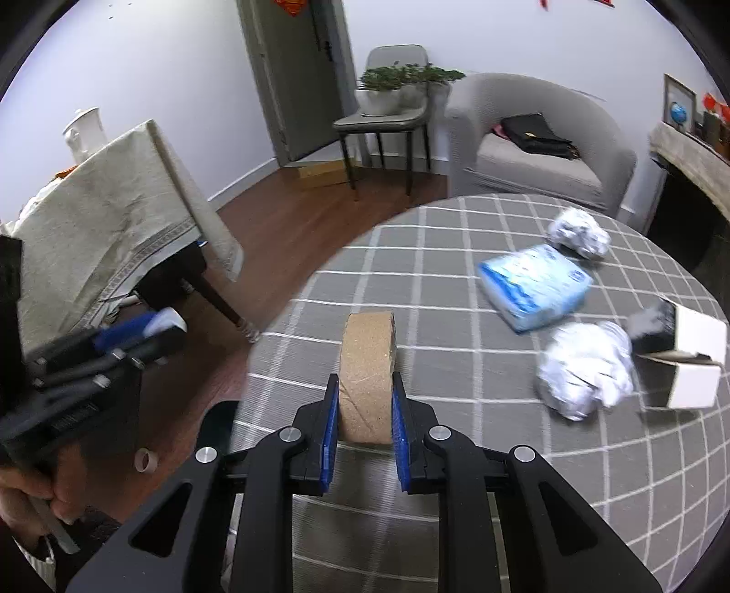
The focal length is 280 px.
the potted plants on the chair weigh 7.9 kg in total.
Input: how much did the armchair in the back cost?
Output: i can't tell its price from a photo.
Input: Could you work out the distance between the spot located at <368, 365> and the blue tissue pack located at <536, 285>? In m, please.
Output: Just about 0.129 metres.
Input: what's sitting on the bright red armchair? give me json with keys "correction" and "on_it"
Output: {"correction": "the armchair is grey, not bright red", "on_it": "a dark, flat item that looks like a bag or folded cloth"}
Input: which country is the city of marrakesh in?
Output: morocco
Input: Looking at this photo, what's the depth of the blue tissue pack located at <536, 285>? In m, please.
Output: Approximately 0.159 metres.
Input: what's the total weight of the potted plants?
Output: 7.9 kg
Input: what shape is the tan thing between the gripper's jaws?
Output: it's a rectangular block.
